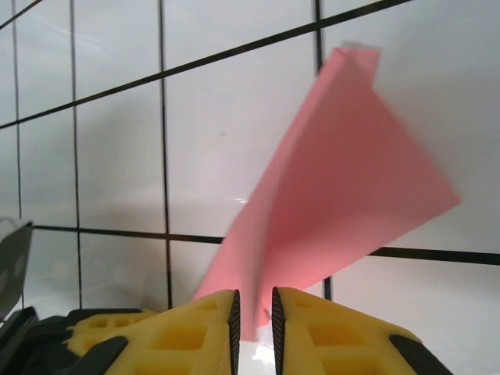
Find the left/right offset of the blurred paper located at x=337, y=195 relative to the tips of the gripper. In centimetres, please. 3.6 right
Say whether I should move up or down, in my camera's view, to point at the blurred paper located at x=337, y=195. up
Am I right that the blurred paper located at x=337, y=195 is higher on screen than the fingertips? yes
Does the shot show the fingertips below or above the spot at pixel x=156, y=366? above
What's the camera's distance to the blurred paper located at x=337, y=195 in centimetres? 13.5
